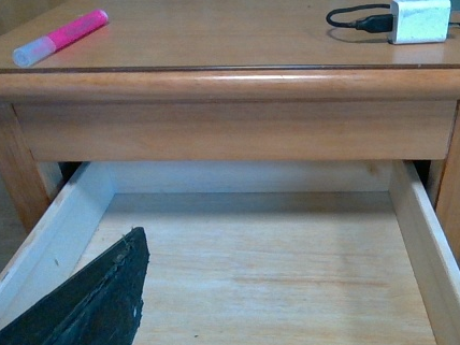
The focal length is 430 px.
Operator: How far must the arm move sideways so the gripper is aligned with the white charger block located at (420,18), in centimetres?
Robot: 10.9 cm right.
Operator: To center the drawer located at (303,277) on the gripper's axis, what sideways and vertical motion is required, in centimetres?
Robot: It's 1.3 cm right and 24.6 cm down in the gripper's frame.
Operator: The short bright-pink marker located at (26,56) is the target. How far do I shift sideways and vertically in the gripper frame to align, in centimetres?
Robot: Move 21.3 cm left and 4.1 cm down.
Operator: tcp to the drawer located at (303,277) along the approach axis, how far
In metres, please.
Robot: Roughly 0.213 m.
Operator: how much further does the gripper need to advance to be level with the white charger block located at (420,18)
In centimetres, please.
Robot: That'd be 28.8 cm.
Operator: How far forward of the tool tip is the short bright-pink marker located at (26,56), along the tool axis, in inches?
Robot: Something like 9.9 in.
